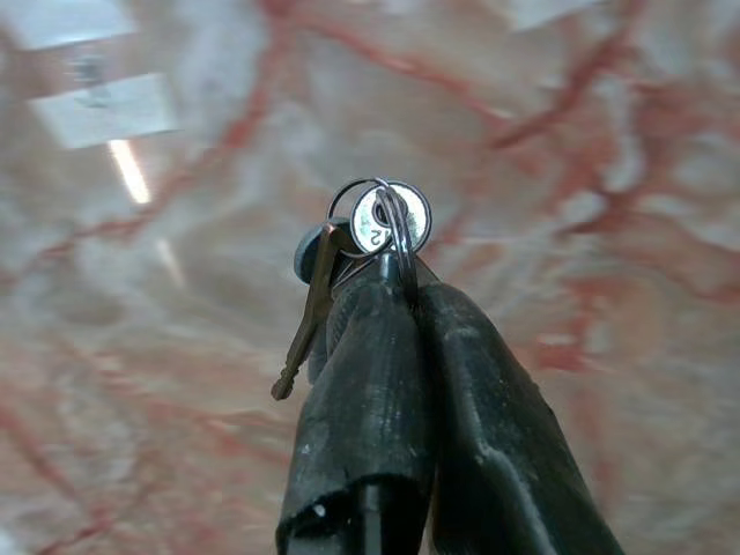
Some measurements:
Query: I need the actual distance from the keys at (372, 236) to pixel (493, 17), not the on-screen one. Measure in centimeters.
Result: 21.9 centimeters
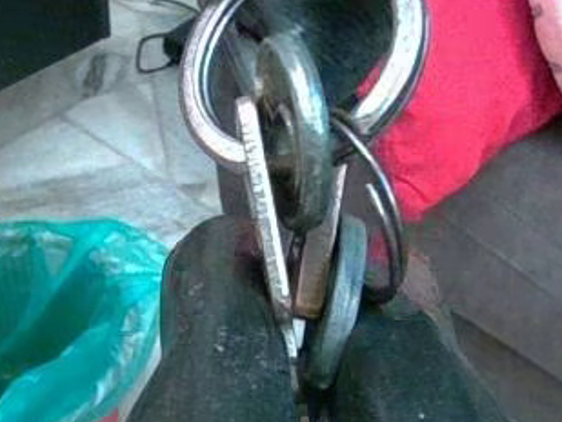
Query: I need the actual distance from the keys at (299, 199) to pixel (506, 159), not the on-screen one. Measure in centimeters.
Result: 68.0 centimeters
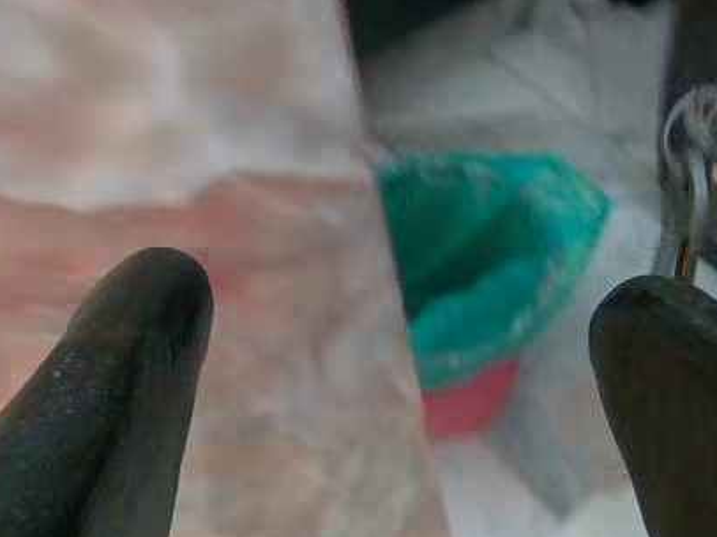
Query: I need the actual distance from pixel (327, 89) to pixel (620, 370), not the on-screen one. Measure in centimeters.
Result: 14.0 centimeters
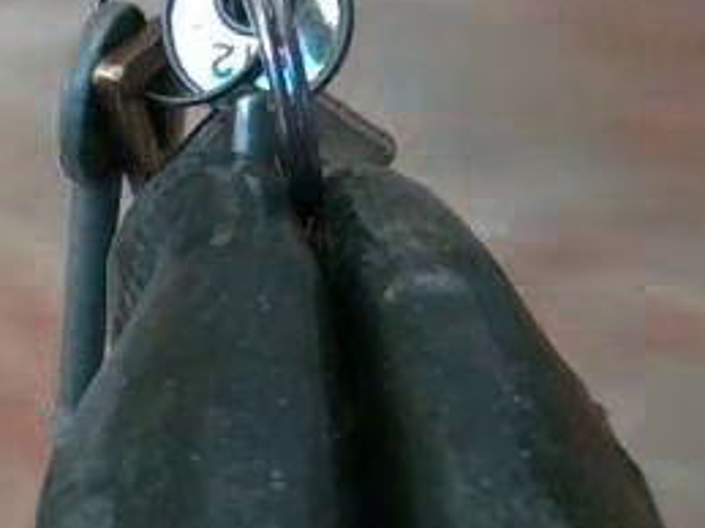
Query: I need the actual distance from the keys at (246, 17) to pixel (363, 352), not the on-screen one. Measure in centimeters.
Result: 4.7 centimeters
